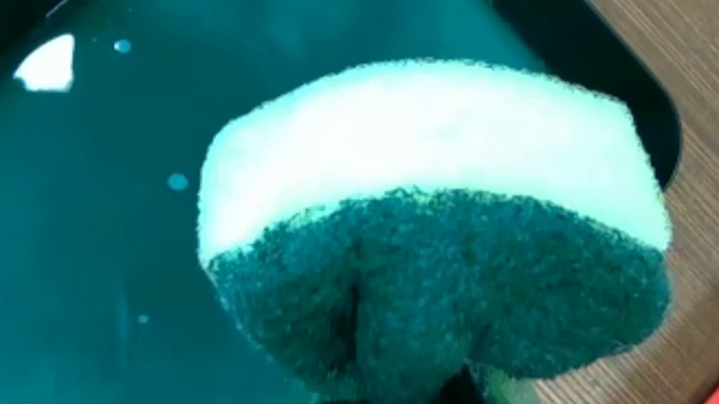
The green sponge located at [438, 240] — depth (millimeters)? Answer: About 69 millimeters from the camera.
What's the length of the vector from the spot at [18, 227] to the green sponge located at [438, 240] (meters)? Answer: ~0.195 meters
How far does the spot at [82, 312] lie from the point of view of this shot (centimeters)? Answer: About 23.3 centimeters.
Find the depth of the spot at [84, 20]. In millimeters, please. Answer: Around 231 millimeters.
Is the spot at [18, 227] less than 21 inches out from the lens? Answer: yes
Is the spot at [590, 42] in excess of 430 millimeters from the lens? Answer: no
